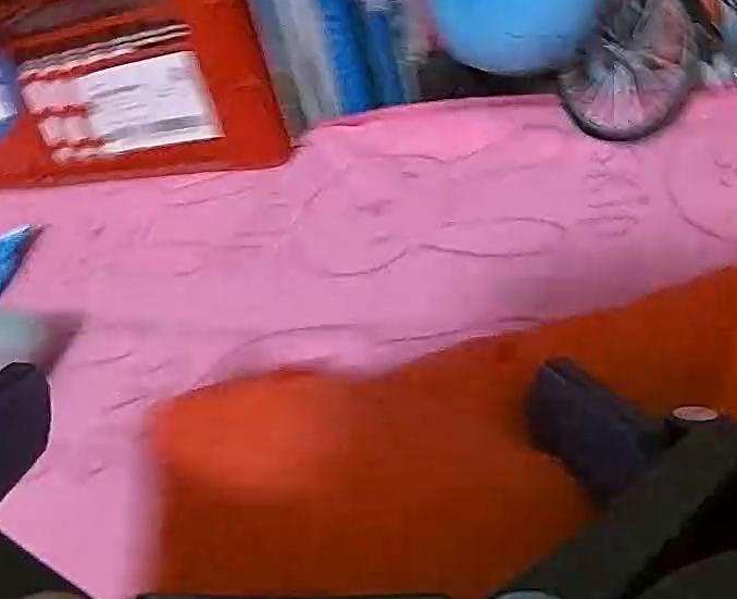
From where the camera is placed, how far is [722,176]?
9.72 inches

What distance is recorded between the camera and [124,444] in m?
0.217

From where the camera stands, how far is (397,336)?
229 millimetres

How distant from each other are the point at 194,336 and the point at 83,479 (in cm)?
6.2

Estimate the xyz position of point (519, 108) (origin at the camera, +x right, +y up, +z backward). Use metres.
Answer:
(0.059, 0.072, -0.304)

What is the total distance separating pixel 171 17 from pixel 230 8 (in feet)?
0.090

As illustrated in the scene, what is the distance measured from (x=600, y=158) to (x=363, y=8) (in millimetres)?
111

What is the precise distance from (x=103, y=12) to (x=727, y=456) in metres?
0.306

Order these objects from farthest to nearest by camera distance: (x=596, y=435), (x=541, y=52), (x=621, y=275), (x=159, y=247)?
1. (x=159, y=247)
2. (x=541, y=52)
3. (x=621, y=275)
4. (x=596, y=435)

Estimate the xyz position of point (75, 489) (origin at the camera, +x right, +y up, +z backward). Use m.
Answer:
(-0.077, -0.053, -0.206)

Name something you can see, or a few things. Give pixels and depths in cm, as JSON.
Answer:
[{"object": "pink cover", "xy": [406, 216], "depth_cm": 27.7}]

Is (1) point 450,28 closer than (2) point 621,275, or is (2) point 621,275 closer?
(2) point 621,275

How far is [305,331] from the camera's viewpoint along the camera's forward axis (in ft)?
0.792

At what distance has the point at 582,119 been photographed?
0.285 meters

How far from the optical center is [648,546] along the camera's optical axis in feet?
0.241

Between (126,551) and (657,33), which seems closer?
(126,551)

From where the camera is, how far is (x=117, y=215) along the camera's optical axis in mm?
333

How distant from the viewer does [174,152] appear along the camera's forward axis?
35.0cm
